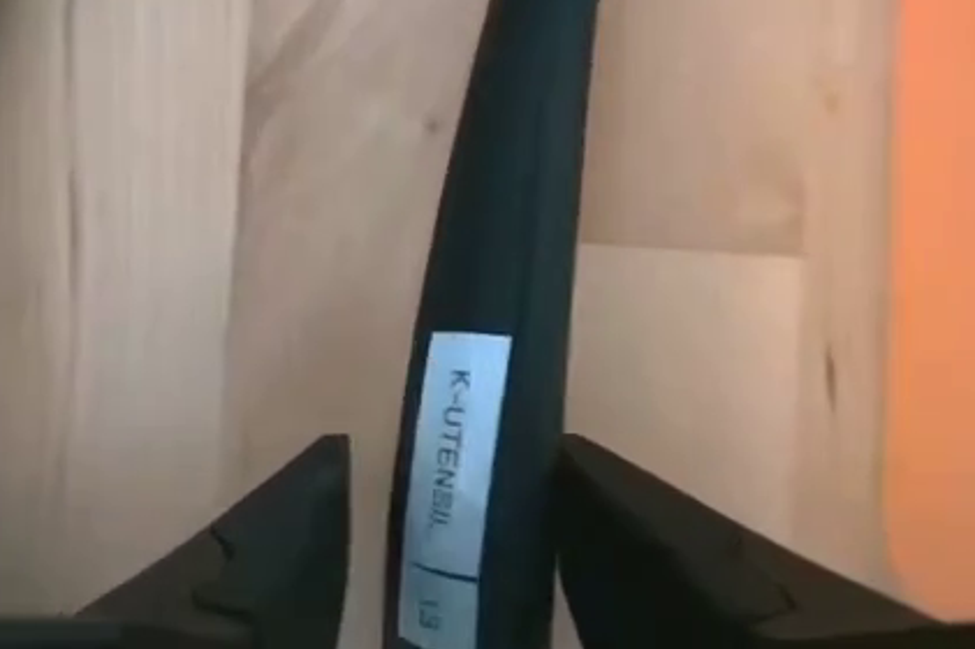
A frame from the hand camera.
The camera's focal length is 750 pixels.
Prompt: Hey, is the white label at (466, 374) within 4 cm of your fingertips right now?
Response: yes

